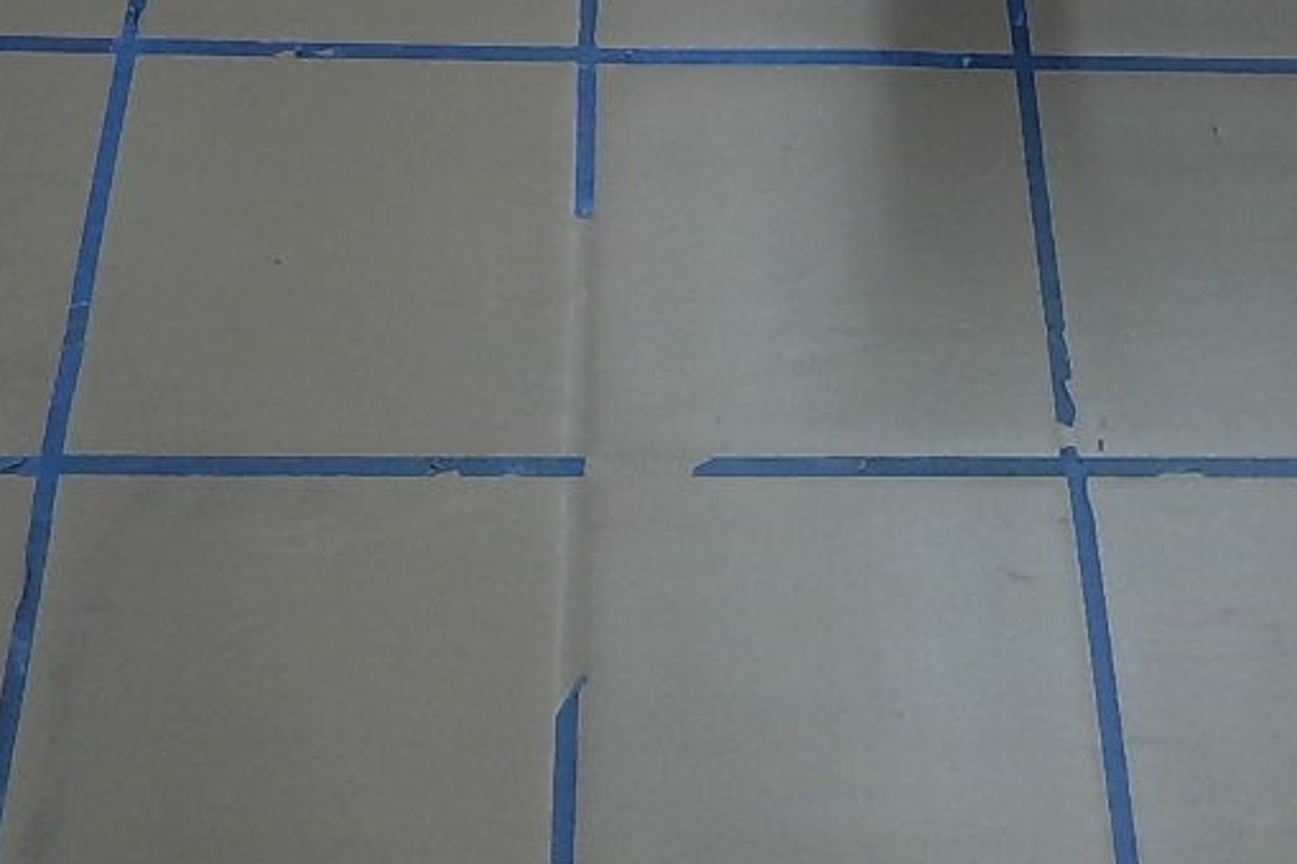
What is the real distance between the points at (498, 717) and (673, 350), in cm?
19.7
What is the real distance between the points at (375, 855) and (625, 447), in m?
0.214
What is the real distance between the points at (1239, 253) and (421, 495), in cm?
43.8
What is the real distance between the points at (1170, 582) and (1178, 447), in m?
0.069
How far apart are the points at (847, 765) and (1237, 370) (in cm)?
28.4
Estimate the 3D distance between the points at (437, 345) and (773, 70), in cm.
24.0
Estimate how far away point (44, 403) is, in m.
0.855
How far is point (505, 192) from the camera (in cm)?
92.6
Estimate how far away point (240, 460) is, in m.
0.845
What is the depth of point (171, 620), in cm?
80.8
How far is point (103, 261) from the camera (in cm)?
89.7
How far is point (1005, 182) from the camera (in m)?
0.944
